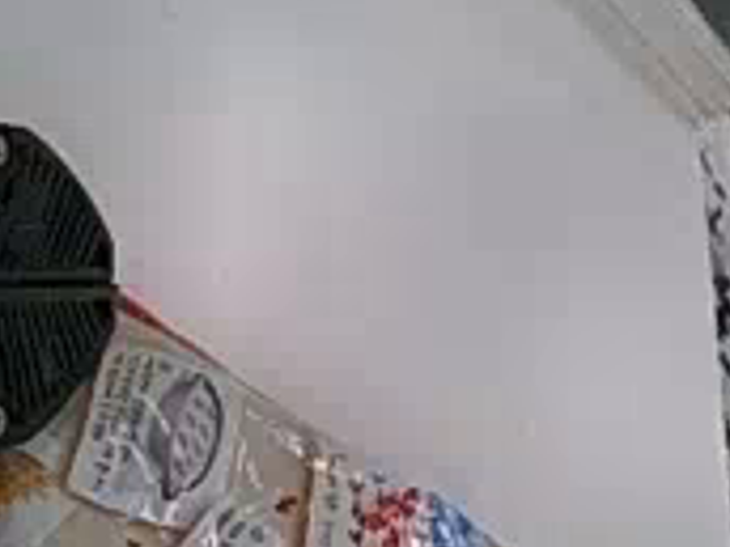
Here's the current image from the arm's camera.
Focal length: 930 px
What's the distance from my viewpoint to the point at (x=439, y=175), in millimetres? Just the number.
Answer: 358
What's the distance from my viewpoint to the point at (x=142, y=133), in millimetres? Just the number.
Answer: 259
What's the distance from my viewpoint to the point at (x=477, y=222), in millimetres? Just the number.
Answer: 369
What's the distance from my viewpoint to the point at (x=350, y=455), in millimetres? Just the number.
Answer: 286
What's the distance from my viewpoint to the point at (x=498, y=498), in millimetres? Just the number.
Answer: 338
What's the distance from my viewpoint to the point at (x=401, y=175), in millimetres? Just the number.
Answer: 340
